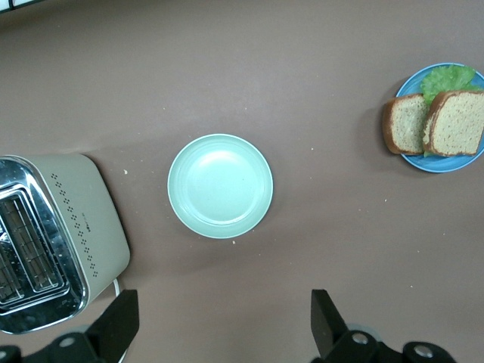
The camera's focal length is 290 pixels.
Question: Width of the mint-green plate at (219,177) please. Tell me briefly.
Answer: roughly 19.6 centimeters

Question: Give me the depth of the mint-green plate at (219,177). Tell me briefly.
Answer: Around 56.3 centimeters.

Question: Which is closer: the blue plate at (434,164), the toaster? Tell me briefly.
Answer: Should be the toaster.

